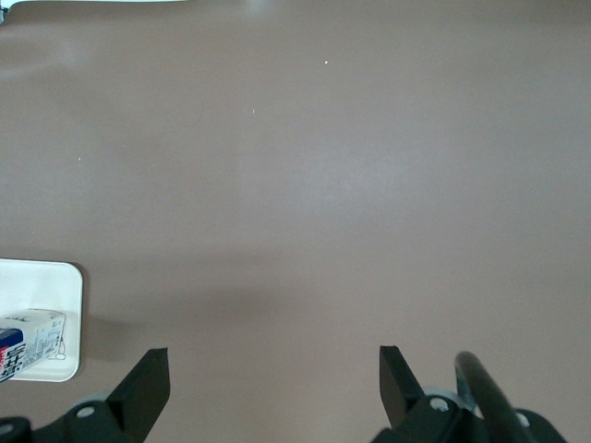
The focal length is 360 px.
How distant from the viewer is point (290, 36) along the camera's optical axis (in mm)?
634

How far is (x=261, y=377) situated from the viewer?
65.9 centimetres

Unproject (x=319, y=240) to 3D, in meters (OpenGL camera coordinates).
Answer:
(0.040, -0.032, -0.650)

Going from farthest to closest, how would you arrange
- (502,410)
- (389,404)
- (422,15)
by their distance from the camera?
(422,15) > (389,404) > (502,410)

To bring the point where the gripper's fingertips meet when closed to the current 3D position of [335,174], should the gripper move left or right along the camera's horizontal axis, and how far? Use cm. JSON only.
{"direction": "right", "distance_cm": 7.9}

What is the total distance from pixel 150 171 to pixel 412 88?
0.49 meters

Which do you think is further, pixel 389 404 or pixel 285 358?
pixel 285 358

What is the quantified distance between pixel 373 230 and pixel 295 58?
1.112 ft

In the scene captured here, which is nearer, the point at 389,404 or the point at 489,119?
the point at 389,404

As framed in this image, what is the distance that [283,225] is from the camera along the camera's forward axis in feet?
2.13

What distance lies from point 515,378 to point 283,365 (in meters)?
0.44

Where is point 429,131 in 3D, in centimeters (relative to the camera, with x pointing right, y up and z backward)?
(23.9, 16.5, -64.4)

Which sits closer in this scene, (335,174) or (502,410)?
(502,410)

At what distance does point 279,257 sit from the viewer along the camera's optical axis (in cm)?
65.0

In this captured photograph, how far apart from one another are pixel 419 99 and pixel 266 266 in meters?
0.41

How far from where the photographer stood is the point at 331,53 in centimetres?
63.6

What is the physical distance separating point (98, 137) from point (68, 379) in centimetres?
44.9

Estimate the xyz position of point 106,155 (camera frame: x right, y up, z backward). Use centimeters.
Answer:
(-34.5, 12.2, -64.0)

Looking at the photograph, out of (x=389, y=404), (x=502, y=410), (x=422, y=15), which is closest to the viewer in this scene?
(x=502, y=410)

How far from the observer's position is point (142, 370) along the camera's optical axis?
0.13m

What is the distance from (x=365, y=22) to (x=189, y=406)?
2.530 feet

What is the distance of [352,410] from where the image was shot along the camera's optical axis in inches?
26.12

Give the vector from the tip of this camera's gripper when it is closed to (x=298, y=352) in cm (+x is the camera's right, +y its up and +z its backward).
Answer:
(1.2, -17.8, -49.4)

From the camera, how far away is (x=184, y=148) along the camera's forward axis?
0.64 m

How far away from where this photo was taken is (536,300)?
65.8cm

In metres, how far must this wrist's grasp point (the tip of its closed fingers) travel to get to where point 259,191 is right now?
0.50

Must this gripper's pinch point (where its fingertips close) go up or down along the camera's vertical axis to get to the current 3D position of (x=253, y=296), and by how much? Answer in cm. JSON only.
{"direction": "down", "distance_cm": 7.5}
